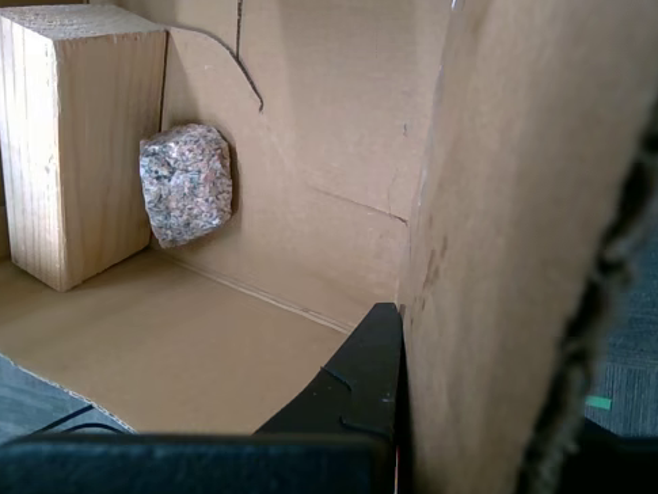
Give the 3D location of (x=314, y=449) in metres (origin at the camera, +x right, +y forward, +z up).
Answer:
(-0.001, 0.035, -0.013)

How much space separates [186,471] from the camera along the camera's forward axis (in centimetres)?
3.6

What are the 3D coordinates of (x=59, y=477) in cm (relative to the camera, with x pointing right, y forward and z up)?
(-1.8, 3.6, -1.5)

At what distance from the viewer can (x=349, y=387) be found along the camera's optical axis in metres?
0.069

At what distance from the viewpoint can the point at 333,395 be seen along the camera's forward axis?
67mm

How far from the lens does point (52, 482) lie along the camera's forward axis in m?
0.036

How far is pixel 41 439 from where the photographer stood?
36mm

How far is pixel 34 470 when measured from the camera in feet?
0.119

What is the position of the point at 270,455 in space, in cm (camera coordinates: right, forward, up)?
(-0.4, 3.5, -1.4)

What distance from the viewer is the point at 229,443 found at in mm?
35

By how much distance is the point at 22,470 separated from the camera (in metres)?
0.036

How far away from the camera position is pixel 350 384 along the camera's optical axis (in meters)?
0.070
